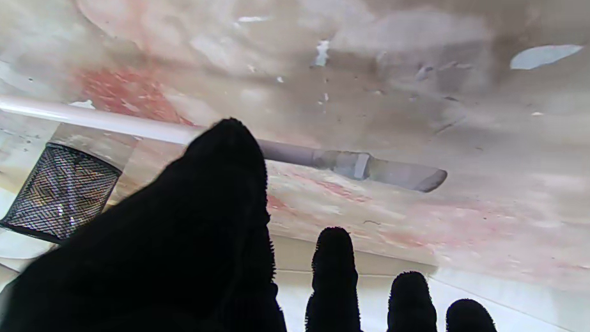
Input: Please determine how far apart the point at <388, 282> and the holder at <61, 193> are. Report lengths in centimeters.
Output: 41.4 centimeters.
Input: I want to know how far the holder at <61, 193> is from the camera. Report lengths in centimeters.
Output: 40.7 centimeters.
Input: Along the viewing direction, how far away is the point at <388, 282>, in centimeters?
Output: 46.2 centimeters.
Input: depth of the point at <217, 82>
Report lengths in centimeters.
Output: 17.6 centimeters.
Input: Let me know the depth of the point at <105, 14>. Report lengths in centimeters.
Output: 15.1 centimeters.
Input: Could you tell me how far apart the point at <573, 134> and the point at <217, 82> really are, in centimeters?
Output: 15.5 centimeters.
